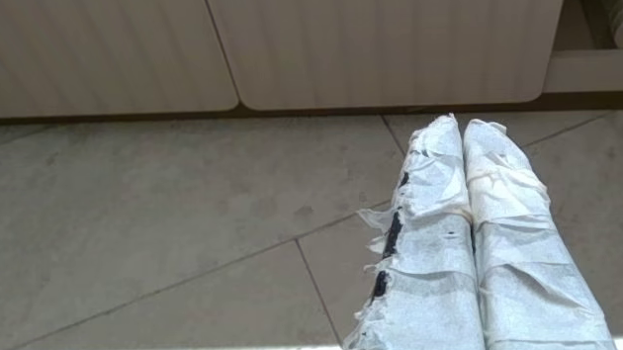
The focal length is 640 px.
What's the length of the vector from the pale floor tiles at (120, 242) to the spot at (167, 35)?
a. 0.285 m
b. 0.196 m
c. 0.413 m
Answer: a
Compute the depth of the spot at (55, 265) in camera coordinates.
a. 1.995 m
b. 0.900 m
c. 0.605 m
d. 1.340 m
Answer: b
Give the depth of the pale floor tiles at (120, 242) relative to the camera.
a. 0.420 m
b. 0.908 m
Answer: b
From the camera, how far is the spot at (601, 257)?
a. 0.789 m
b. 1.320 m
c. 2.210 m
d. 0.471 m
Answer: a
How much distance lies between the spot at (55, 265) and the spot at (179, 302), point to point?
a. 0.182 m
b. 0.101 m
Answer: a
